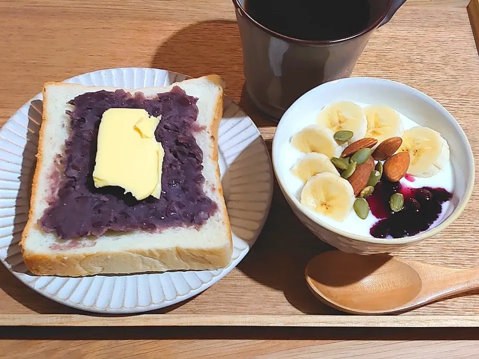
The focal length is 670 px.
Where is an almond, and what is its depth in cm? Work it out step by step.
Position in the image: (361, 176)
Endpoints: (354, 195), (371, 157)
Apparent size = sqrt((371 - 354)^2 + (195 - 157)^2) = 42 px
Physical size ≈ 2.4 cm
Depth = focal length * physical size / apparent size = 670 * 2.4 / 42 = 38.3 cm
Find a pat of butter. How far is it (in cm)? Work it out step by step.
Position in the image: (128, 153)
Endpoints: (120, 108), (138, 200)
Apparent size = sqrt((138 - 120)^2 + (200 - 108)^2) = 94 px
Physical size ≈ 5.4 cm
Depth = focal length * physical size / apparent size = 670 * 5.4 / 94 = 38.5 cm
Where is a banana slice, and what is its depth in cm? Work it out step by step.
Position in the image: (317, 141)
Endpoints: (293, 135), (342, 148)
Apparent size = sqrt((342 - 293)^2 + (148 - 135)^2) = 51 px
Physical size ≈ 3.0 cm
Depth = focal length * physical size / apparent size = 670 * 3.0 / 51 = 39.4 cm
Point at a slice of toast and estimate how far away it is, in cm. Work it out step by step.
Position in the image: (133, 242)
Endpoints: (24, 229), (219, 176)
Apparent size = sqrt((219 - 24)^2 + (229 - 176)^2) = 202 px
Physical size ≈ 11.7 cm
Depth = focal length * physical size / apparent size = 670 * 11.7 / 202 = 38.8 cm
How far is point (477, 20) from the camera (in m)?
0.513
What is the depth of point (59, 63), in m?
0.479
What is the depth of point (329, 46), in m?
0.380
